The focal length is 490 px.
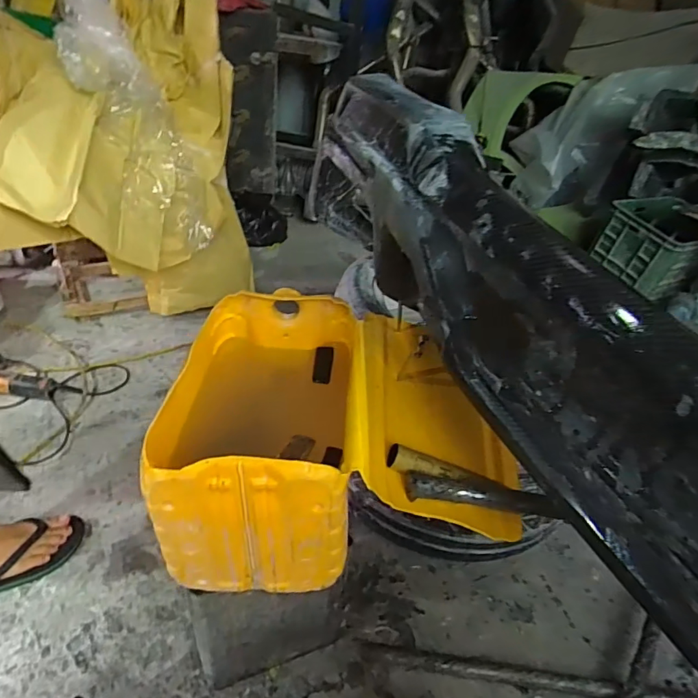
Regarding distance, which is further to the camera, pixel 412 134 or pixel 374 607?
pixel 374 607

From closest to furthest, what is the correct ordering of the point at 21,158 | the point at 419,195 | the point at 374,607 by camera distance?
the point at 419,195, the point at 374,607, the point at 21,158

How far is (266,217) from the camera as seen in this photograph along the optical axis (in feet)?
7.277

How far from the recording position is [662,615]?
365 millimetres

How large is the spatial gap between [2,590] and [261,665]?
499mm

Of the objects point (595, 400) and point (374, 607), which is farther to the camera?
point (374, 607)

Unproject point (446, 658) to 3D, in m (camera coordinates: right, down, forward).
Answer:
(0.172, 0.545, 0.854)

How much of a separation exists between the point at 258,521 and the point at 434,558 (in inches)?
23.20

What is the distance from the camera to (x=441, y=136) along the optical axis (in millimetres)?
548

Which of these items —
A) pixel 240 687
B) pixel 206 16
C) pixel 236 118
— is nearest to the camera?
pixel 240 687

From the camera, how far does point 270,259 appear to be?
221.3cm

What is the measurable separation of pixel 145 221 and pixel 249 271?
45.5 centimetres

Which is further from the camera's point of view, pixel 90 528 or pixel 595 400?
pixel 90 528

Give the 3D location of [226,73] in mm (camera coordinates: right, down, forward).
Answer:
(-331, -747, 1314)

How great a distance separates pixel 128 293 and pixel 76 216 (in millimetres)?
845

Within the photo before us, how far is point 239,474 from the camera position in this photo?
1.665ft

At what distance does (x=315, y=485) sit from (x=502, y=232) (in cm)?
31.0

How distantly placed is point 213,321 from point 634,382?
0.619 m

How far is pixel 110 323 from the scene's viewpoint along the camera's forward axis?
162.5 centimetres

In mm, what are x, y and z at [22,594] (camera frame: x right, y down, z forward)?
(-597, 450, 889)

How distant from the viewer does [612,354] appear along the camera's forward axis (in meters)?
0.353

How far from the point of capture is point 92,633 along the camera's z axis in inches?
33.35

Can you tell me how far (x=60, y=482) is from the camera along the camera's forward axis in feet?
3.591
